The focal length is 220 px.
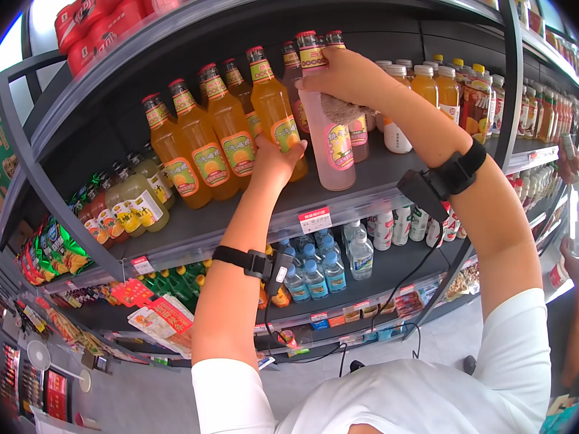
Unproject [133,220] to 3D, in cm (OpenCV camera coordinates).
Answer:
(-35.4, 0.5, 41.4)

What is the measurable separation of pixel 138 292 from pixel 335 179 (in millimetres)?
496

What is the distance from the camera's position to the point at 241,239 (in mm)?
295

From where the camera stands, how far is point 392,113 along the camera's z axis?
0.193m

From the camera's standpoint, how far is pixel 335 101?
0.233 meters

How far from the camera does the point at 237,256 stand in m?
0.286

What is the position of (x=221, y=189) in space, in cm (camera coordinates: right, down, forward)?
(-14.4, -5.9, 45.3)

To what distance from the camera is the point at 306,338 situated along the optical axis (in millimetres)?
888

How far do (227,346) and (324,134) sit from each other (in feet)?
1.041

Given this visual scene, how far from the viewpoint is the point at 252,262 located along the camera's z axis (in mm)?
292

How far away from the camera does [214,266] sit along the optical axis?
280 mm

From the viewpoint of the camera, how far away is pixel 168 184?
50.0 centimetres

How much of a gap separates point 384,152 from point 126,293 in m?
0.678

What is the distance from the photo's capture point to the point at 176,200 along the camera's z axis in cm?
50.5

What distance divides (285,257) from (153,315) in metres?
0.419

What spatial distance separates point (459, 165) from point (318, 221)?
0.780ft

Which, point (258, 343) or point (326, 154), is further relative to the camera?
point (258, 343)

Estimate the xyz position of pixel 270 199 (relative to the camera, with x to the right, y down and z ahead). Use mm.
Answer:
(-28, -26, 325)

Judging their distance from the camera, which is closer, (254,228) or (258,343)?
(254,228)

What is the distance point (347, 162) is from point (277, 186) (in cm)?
12.0
